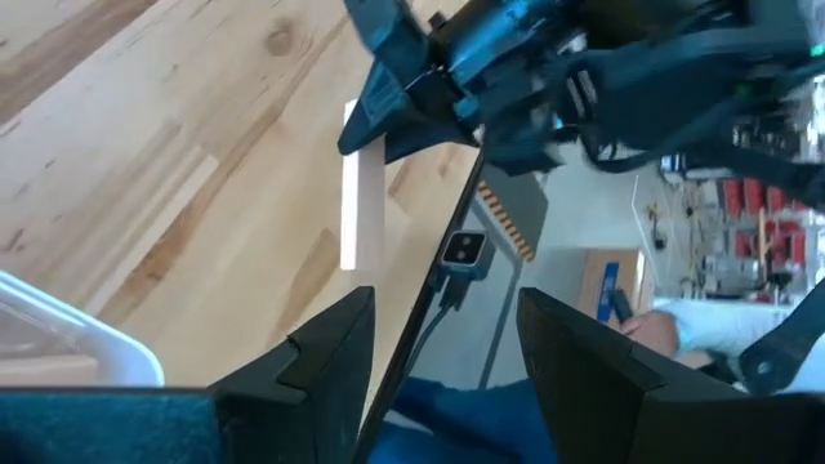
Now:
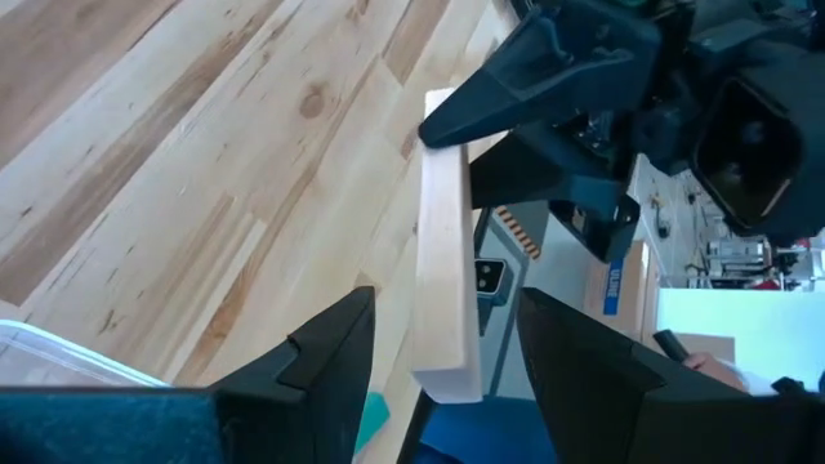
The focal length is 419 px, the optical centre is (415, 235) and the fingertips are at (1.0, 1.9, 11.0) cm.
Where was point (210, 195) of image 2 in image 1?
[152, 119]
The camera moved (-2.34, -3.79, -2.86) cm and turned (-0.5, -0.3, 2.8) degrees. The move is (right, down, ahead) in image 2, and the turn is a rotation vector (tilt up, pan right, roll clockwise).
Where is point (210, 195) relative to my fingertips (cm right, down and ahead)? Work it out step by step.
Same point in image 1: (152, 119)
Lens distortion: small
Corrected for the turn = (152, 119) rotated by (0.5, 0.3, -2.8) degrees = (149, 128)
Shift in y = 128 - 195 = -67 px
Pixels from centre = 128 - 235 = -107 px
Depth = (focal length * move down - pixels from centre * move ahead) / shift = (419 * (-3.79) - (-107) * (-2.86)) / (-67) = (-1588.01 - 306.02) / (-67) = -1894.03 / (-67) = 28.3 cm
Right of the camera = (x - centre x) * depth / focal length = (210 - 415) * 28.3 / 419 = -13.8 cm
Down from the camera = (y - centre y) * depth / focal length = (195 - 235) * 28.3 / 419 = -2.7 cm
From the fingertips = (right, down, depth) - fingertips = (-13.8, -2.7, 28.3) - (1.0, 1.9, 11.0) = (-14.8, -4.6, 17.3) cm
Between the fingers? no
